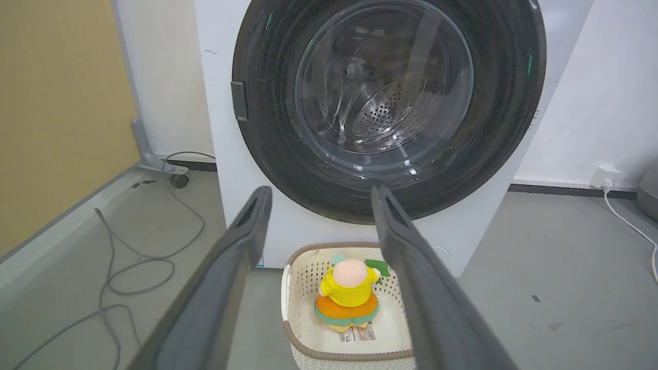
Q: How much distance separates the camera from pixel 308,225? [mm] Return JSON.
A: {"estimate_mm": 580}
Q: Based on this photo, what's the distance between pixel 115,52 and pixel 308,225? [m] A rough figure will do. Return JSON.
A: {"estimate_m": 0.92}
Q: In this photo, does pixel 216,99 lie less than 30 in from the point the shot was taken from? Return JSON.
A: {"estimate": true}
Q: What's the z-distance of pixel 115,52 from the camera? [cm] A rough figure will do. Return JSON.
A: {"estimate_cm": 83}
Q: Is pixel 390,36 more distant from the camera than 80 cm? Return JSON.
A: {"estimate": false}
